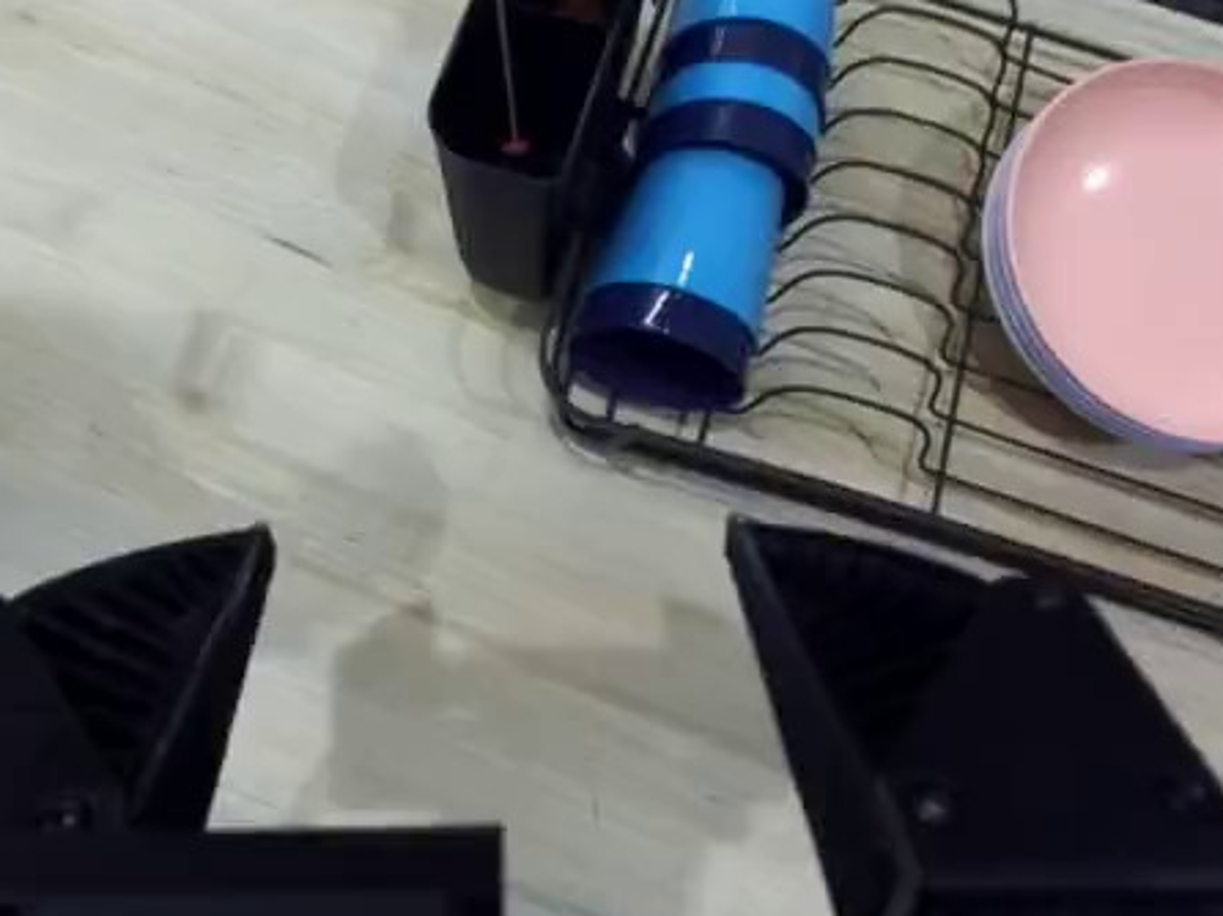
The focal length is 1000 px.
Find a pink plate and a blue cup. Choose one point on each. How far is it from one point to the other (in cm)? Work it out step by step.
Pink plate: pixel (1175, 248), depth: about 46.4 cm
Blue cup: pixel (695, 179), depth: about 39.8 cm
Difference across the image: about 23.6 cm
Depth difference = 46.4 - 39.8 = 6.6 cm
Total distance = sqrt(difference across the image^2 + depth difference^2) = sqrt(23.6^2 + 6.6^2) = 24.5 cm
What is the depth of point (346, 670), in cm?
43.5
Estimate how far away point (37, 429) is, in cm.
44.5
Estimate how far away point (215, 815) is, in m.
0.420
